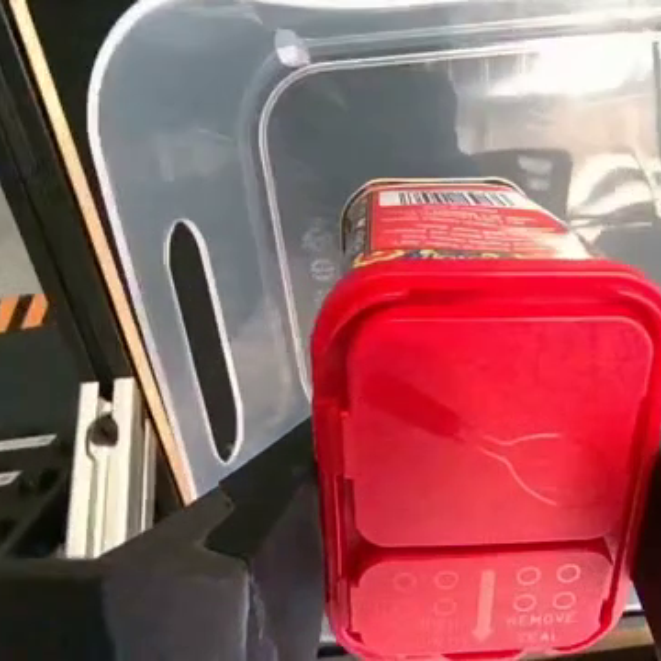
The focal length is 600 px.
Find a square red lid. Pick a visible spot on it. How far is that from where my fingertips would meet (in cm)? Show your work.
Where the fingertips would meet: pixel (478, 437), depth ≈ 10.9 cm
Square red lid: pixel (492, 458), depth ≈ 8.0 cm
Forward = object depth - fingertip depth = 8.0 - 10.9 = -2.9 cm
Right of the fingertips ≈ -0.1 cm
Down from the fingertips ≈ -0.2 cm
Total distance = √(forward² + right² + down²) = √((-2.9)² + (-0.1)² + (-0.2)²) = 2.9 cm
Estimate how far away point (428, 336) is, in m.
0.073
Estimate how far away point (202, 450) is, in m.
0.215
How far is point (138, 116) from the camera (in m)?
0.174
